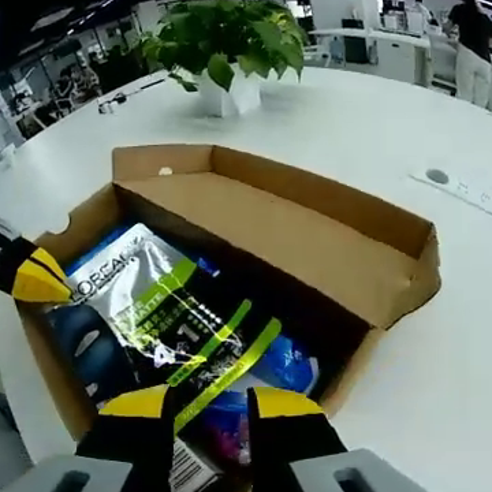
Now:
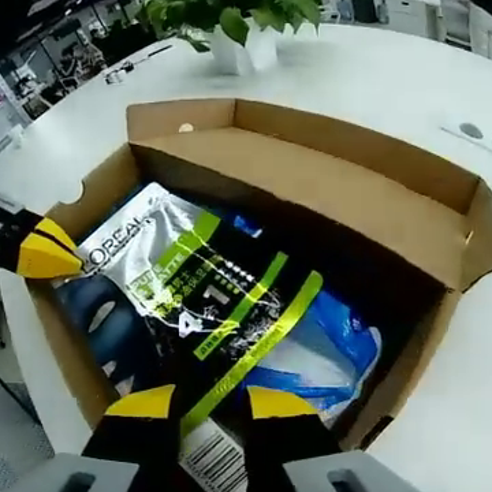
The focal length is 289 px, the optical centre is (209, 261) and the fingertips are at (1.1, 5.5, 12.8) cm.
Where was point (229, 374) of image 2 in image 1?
[196, 400]
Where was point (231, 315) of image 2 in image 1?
[200, 350]
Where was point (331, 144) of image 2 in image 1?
[296, 193]
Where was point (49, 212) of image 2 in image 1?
[38, 239]
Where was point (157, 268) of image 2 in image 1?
[139, 304]
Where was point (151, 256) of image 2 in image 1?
[133, 292]
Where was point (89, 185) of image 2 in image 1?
[75, 218]
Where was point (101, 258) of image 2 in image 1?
[88, 290]
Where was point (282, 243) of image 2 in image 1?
[243, 288]
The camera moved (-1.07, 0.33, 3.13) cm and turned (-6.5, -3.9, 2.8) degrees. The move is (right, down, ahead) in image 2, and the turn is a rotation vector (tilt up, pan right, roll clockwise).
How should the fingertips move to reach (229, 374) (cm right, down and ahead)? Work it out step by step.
In image 1: (196, 400)
Lens distortion: too large to triangulate
Estimated depth ~ 13.0 cm
Right of the camera ~ 1.0 cm
Down from the camera ~ 5.4 cm
From the fingertips = (right, down, depth) - fingertips = (1.0, 5.4, 13.0) - (1.1, 5.5, 12.8) = (-0.1, -0.1, 0.2) cm
Between the fingers? yes
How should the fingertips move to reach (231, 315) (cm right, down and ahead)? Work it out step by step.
In image 1: (200, 350)
Lens distortion: small
Corrected for the turn = (200, 350) rotated by (6.5, 3.9, -2.8) degrees = (223, 315)
Parallax in x = 223 - 231 = -8 px, too small to triangulate
Estimated depth ~ 14.7 cm
Right of the camera = (x - centre x) * depth / focal length = (231 - 209) * 14.7 / 289 = 1.1 cm
Down from the camera = (y - centre y) * depth / focal length = (315 - 261) * 14.7 / 289 = 2.7 cm
From the fingertips = (right, down, depth) - fingertips = (1.1, 2.7, 14.7) - (1.1, 5.5, 12.8) = (0.0, -2.8, 1.9) cm
Between the fingers? no
